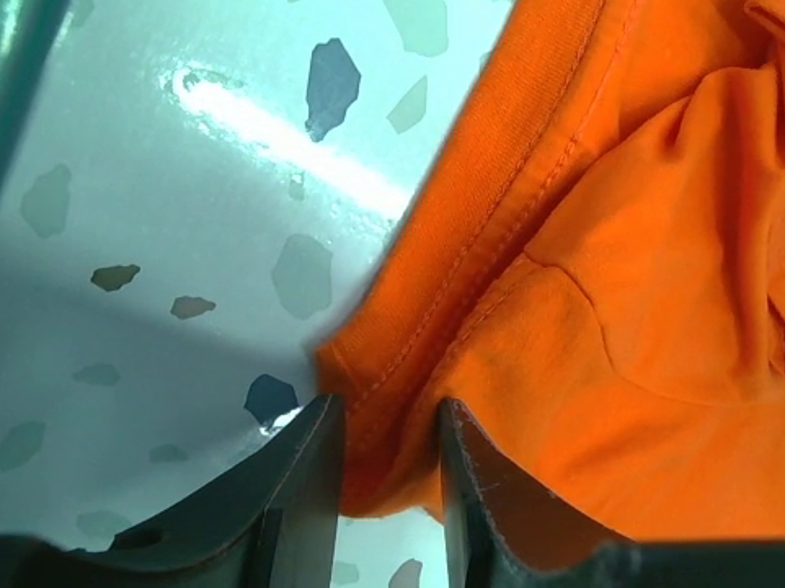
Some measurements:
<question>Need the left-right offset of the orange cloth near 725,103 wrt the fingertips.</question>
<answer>Taken left-right from the claw, the orange cloth near 725,103 is located 9.6 cm right.</answer>
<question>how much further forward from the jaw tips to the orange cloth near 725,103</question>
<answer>The approach-axis offset between the TCP and the orange cloth near 725,103 is 8.5 cm.</answer>
